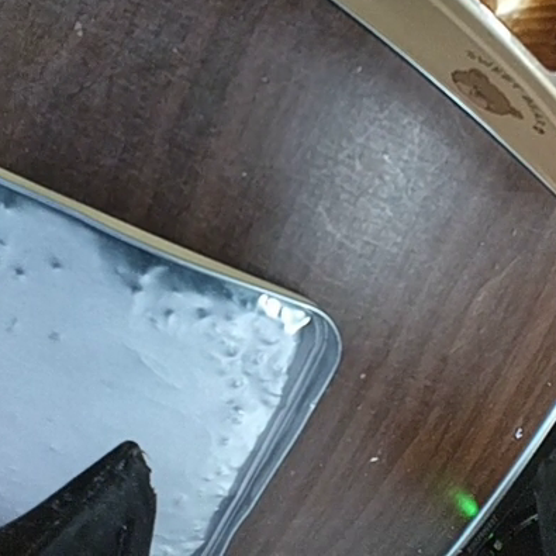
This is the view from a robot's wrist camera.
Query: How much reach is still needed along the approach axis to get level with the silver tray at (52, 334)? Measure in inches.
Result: 2.1
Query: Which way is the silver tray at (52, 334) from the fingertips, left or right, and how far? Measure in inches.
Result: 4.1 to the left
